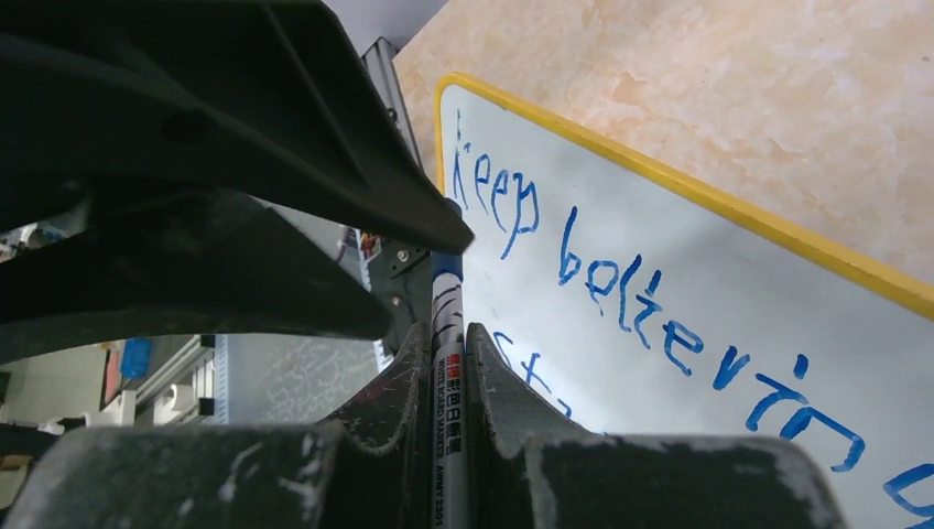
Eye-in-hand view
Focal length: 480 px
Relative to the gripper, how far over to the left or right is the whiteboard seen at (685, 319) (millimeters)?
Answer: For the whiteboard seen at (685, 319): 88 mm to the right.
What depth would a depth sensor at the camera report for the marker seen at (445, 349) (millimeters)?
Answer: Estimated at 115 mm.
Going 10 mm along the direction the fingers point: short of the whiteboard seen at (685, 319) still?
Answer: Yes.
